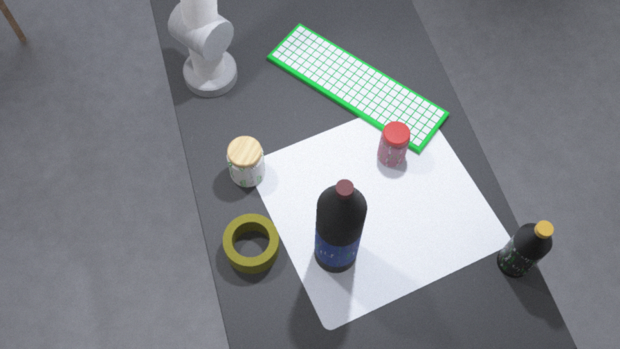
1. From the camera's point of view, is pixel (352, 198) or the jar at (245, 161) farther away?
jar at (245, 161)
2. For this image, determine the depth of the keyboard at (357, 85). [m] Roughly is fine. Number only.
1.4
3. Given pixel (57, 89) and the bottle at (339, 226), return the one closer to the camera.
bottle at (339, 226)
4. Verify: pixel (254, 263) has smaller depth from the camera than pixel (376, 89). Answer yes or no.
Yes
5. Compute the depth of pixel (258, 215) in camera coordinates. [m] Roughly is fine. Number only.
1.3
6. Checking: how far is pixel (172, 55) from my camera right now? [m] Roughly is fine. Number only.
1.5
